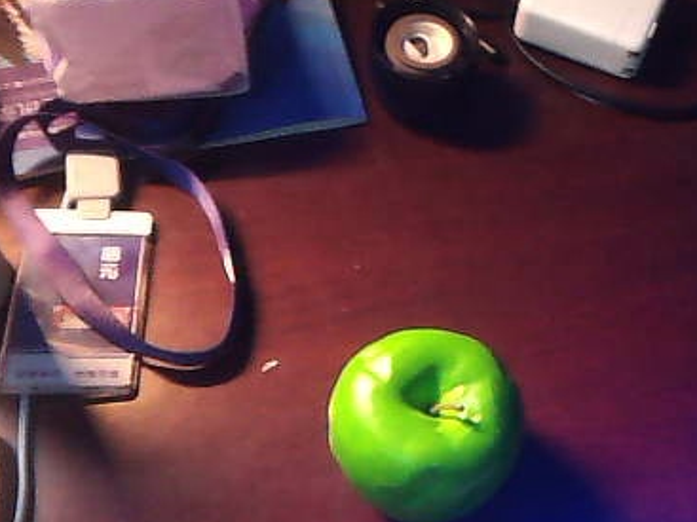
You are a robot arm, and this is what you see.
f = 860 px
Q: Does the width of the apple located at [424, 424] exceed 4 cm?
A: yes
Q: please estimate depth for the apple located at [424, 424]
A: I'd say 33.2 cm.
